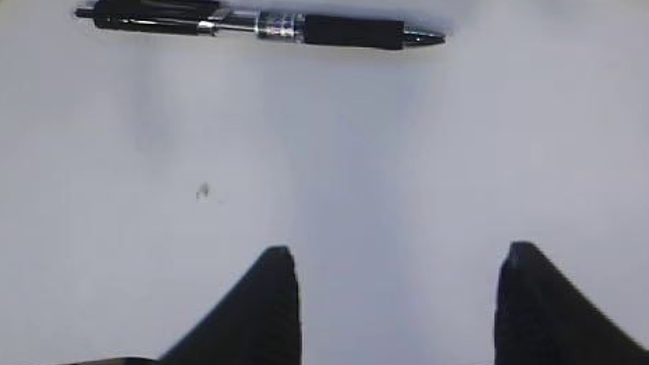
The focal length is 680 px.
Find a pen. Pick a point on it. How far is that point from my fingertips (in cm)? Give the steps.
Where the fingertips would meet: pixel (392, 265), depth ≈ 12.1 cm
Pen: pixel (123, 9), depth ≈ 26.8 cm
Ahead = object depth - fingertip depth = 26.8 - 12.1 = 14.7 cm
Right of the fingertips ≈ -10.6 cm
Down from the fingertips ≈ -6.9 cm
Total distance = √(ahead² + right² + down²) = √(14.7² + (-10.6)² + (-6.9)²) = 19.4 cm
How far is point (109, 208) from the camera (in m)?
0.299
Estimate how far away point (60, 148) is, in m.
0.295
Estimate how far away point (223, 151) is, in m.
0.286
